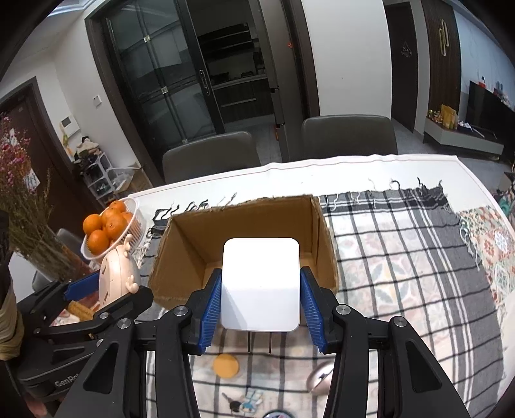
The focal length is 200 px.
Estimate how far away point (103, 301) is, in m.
0.120
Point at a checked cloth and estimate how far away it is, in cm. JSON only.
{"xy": [405, 258], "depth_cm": 31.5}
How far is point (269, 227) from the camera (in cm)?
31.7
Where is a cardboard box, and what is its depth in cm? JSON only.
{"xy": [193, 238], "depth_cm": 34.2}
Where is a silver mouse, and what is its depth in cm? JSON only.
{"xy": [319, 379], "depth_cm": 20.1}
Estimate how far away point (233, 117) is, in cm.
303.9
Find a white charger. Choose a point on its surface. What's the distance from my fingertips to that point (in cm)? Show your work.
Where the fingertips would meet: pixel (262, 276), depth ≈ 12.9 cm
White charger: pixel (260, 269), depth ≈ 10.5 cm
Forward = object depth - fingertip depth = 10.5 - 12.9 = -2.4 cm
Right of the fingertips ≈ -0.1 cm
Down from the fingertips ≈ -1.1 cm
Straight-line distance = sqrt(forward^2 + right^2 + down^2) = sqrt((-2.4)^2 + (-0.1)^2 + (-1.1)^2) = 2.6 cm
